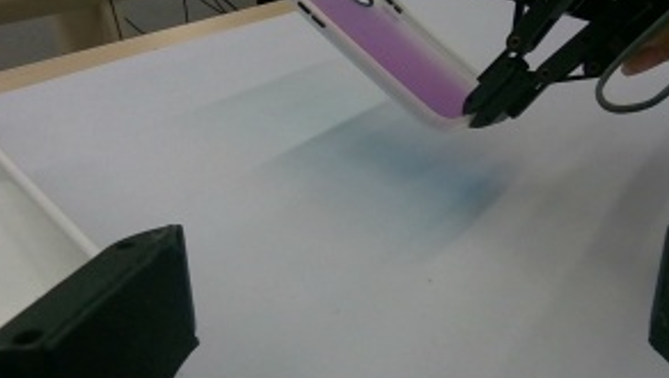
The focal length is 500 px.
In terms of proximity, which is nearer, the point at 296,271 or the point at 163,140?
the point at 296,271

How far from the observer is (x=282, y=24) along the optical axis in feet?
1.80

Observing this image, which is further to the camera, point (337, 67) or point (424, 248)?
point (337, 67)

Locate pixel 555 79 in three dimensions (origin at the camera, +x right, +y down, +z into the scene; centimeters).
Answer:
(11.0, -5.5, 24.1)

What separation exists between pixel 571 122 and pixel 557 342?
223 mm

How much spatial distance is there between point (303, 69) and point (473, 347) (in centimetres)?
30.9

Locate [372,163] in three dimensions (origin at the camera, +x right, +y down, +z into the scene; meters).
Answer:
(0.026, -0.017, 0.335)

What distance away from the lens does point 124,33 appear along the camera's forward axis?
1.73 metres

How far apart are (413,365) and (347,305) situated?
0.04m

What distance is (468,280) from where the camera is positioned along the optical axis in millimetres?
249

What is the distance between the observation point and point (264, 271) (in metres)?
0.26

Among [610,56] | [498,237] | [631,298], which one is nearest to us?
[610,56]

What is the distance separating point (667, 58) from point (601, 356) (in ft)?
0.45

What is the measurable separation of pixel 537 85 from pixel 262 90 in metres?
0.24

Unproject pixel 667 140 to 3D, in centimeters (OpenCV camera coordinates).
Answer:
(25.8, -3.8, 36.1)

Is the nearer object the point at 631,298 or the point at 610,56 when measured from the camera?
the point at 610,56

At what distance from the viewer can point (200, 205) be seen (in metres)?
0.30

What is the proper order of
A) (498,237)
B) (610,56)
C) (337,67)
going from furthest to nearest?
(337,67)
(498,237)
(610,56)

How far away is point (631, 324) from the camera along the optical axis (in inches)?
8.87

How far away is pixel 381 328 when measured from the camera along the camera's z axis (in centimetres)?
22.7

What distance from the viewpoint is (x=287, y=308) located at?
23.7cm

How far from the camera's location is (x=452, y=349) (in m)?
0.22

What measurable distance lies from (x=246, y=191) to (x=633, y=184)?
0.26 m
